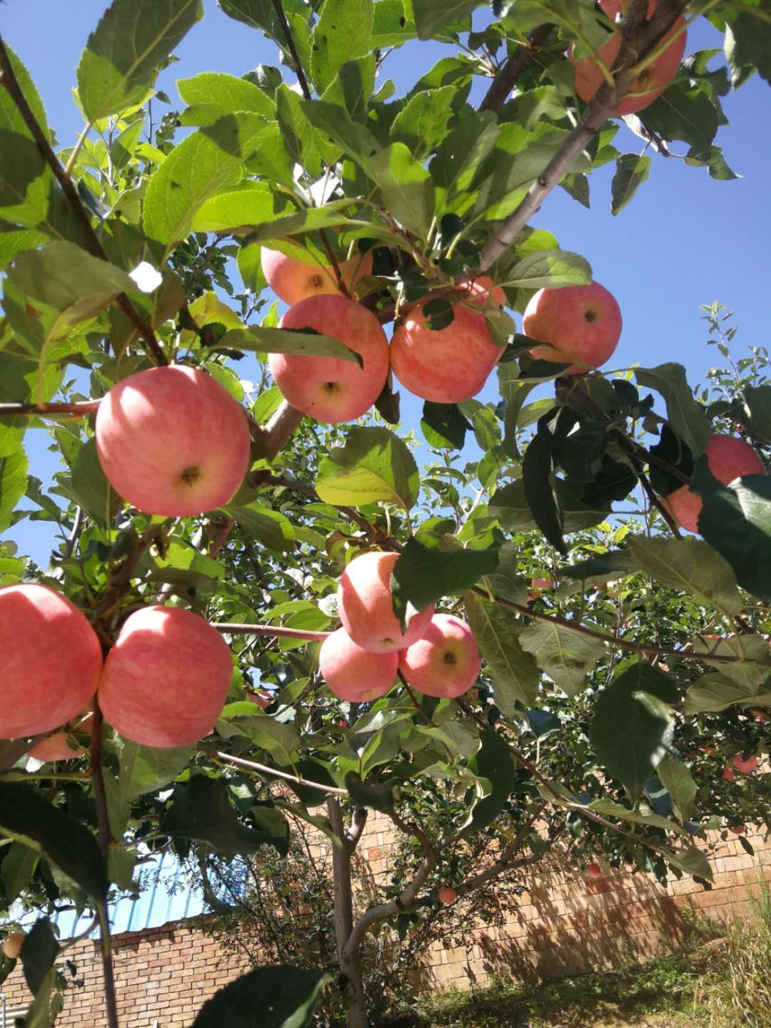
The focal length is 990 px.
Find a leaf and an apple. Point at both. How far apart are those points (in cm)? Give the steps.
Leaf: at (288, 343), depth ≈ 54.7 cm
Apple: at (172, 441), depth ≈ 52.6 cm
Difference in the image plane ≈ 8.1 cm
Depth difference = 54.7 - 52.6 = 2.1 cm
Distance = √(difference in the image plane² + depth difference²) = √(8.1² + 2.1²) = 8.4 cm
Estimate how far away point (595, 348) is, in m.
0.739
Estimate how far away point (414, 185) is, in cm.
55.8
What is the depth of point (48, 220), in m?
0.547
